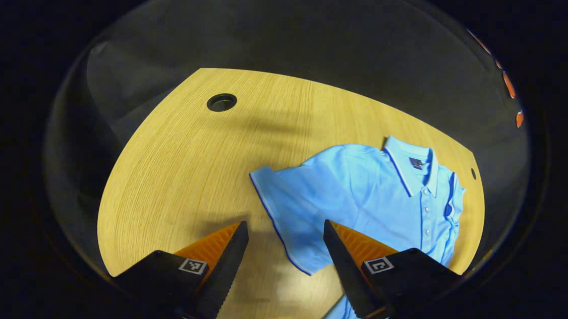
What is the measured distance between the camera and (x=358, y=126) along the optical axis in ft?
0.836

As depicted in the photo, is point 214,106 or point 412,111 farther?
point 412,111

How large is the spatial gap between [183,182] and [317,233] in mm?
169

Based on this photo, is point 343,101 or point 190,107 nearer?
point 190,107

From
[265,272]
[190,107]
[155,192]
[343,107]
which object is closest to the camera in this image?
[265,272]

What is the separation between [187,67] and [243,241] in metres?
0.408

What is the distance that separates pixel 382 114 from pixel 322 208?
0.862 ft

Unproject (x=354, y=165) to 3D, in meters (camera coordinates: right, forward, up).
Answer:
(0.098, 0.209, -0.009)

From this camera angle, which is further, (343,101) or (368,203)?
(343,101)

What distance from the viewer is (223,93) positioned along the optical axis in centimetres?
25.0

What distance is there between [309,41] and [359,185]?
0.904 feet

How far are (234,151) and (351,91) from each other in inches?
11.18

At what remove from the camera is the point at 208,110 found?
0.230m

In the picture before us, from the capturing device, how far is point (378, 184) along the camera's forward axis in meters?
0.192

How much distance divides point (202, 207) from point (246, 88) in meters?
0.236

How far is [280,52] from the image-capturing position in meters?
0.238

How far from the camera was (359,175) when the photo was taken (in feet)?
0.658

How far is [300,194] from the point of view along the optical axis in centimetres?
18.1

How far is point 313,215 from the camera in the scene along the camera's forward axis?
6.66 inches

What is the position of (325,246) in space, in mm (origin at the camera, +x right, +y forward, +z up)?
(45, 151, -109)

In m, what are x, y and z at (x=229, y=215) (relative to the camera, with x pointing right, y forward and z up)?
(-0.058, 0.157, -0.068)

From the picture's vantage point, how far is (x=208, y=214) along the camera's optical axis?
0.502ft

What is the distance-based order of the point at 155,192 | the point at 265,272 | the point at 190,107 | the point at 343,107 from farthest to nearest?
the point at 343,107
the point at 190,107
the point at 155,192
the point at 265,272
